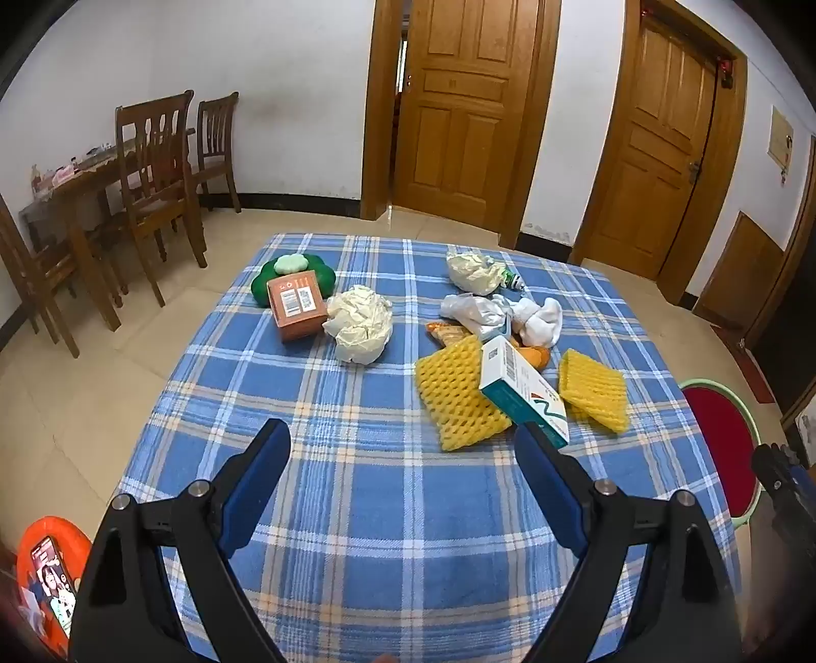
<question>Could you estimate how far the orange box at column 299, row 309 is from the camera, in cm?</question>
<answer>24.7cm.</answer>
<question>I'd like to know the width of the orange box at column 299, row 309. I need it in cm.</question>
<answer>4.3cm.</answer>
